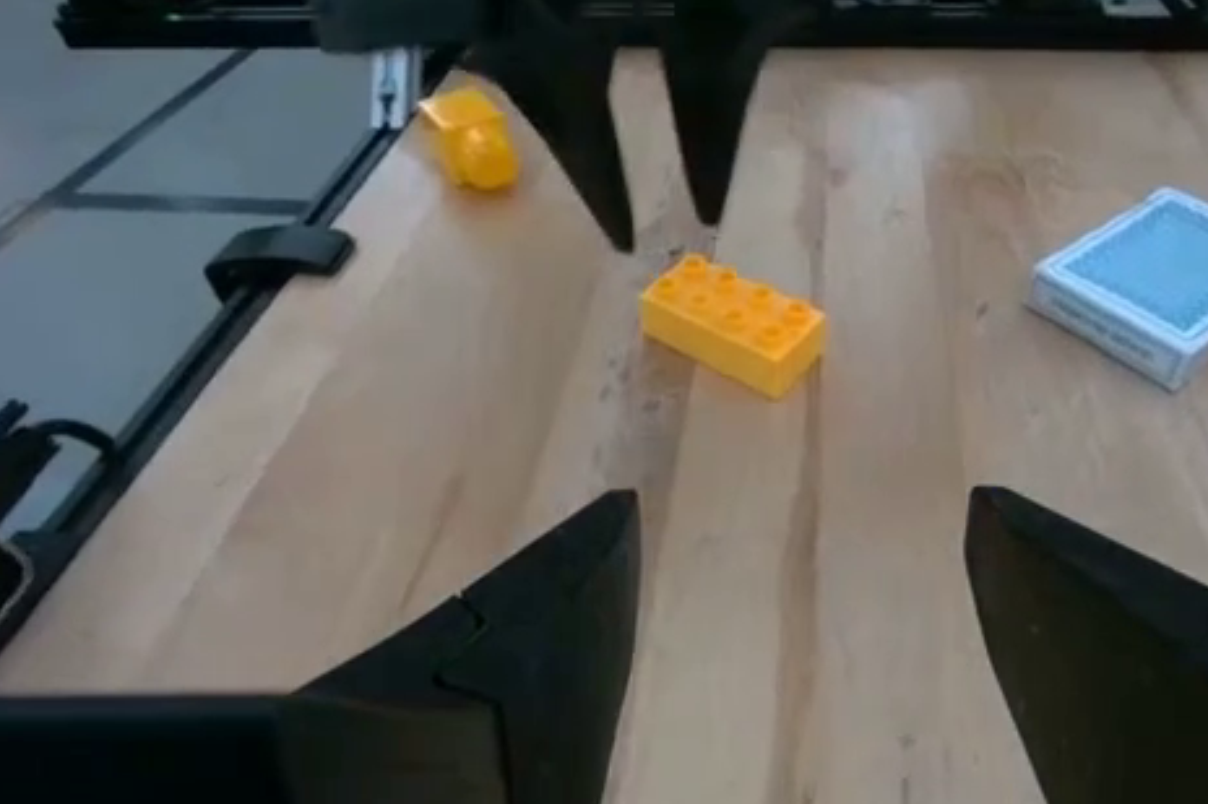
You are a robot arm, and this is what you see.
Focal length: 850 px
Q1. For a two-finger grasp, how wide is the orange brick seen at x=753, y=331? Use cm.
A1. About 3.6 cm, judging by the image.

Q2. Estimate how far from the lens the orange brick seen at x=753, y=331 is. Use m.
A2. It's 0.297 m away.

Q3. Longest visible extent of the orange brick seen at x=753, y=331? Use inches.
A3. Around 2.7 in long.

